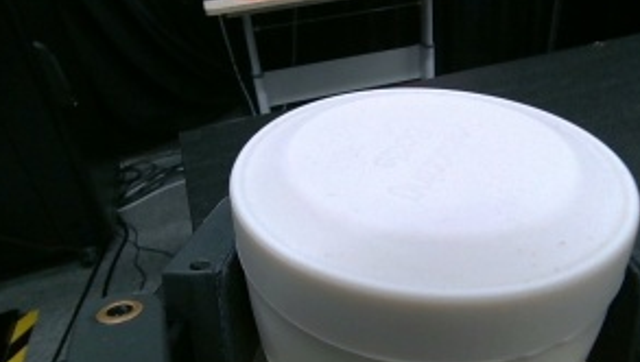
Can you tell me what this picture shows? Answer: A large round white tub-like object sits close to the camera by dark gripper parts, with a dark surface, black curtains, cables on the floor and a table-like stand behind it.
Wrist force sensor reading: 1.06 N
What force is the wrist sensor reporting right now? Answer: 1.06 N
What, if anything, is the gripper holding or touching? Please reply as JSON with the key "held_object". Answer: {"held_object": "round white container with a lid-like top"}
How do the spot at (86,254) and the jar at (435,262) compare, which is closer to the camera? Answer: The jar at (435,262).
